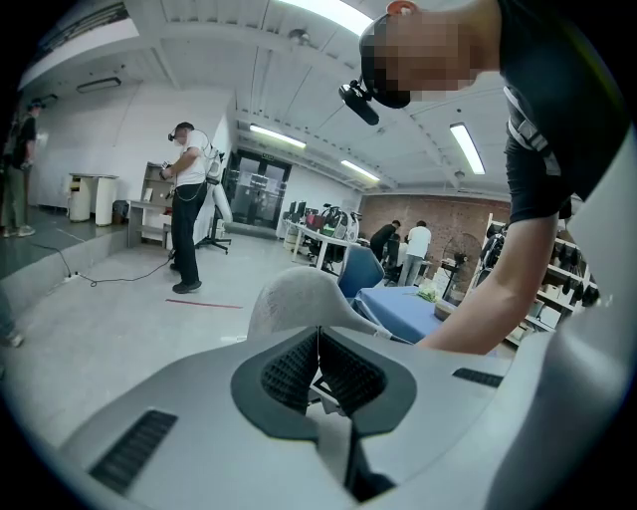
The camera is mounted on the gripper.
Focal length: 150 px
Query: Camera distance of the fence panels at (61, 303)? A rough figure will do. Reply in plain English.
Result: I can't spot any fence panels.
